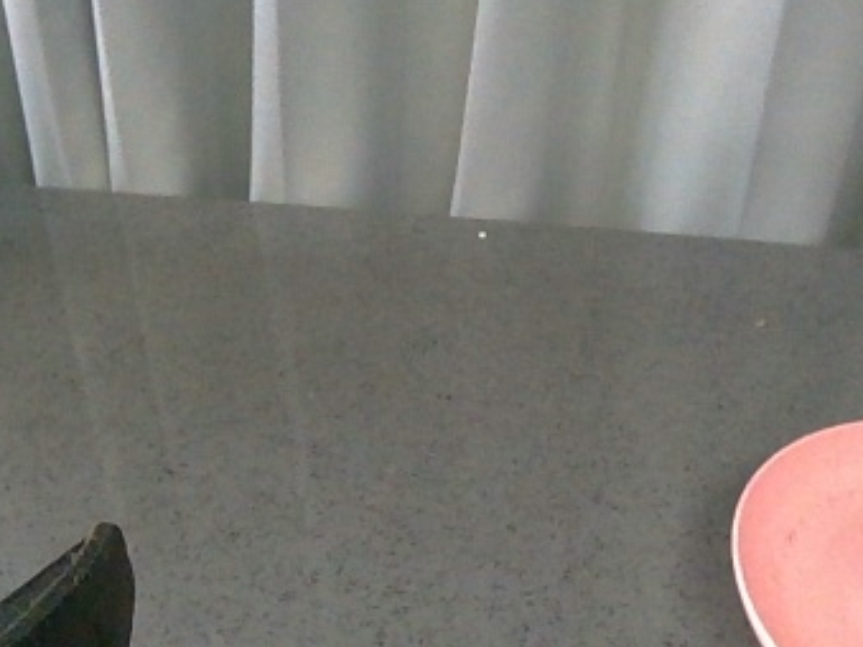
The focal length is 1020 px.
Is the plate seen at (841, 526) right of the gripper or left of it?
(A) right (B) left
A

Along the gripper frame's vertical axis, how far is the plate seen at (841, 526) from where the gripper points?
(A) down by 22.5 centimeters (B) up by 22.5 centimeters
A

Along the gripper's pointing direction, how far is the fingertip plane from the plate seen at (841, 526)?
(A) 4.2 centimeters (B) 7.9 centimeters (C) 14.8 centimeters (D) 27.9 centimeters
D

